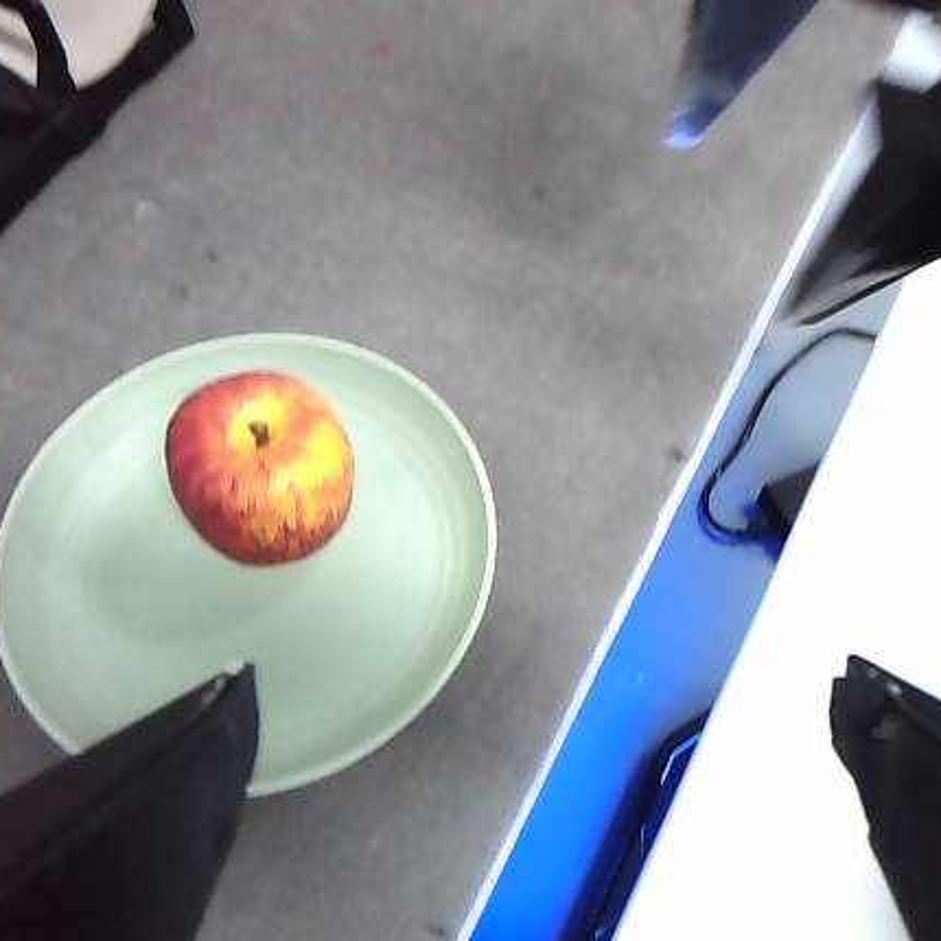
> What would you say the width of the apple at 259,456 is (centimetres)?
about 6.0 centimetres
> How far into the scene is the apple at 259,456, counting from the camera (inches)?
about 12.9 inches
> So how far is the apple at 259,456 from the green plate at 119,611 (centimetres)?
about 13.2 centimetres
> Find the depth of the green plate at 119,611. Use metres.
about 0.410 metres
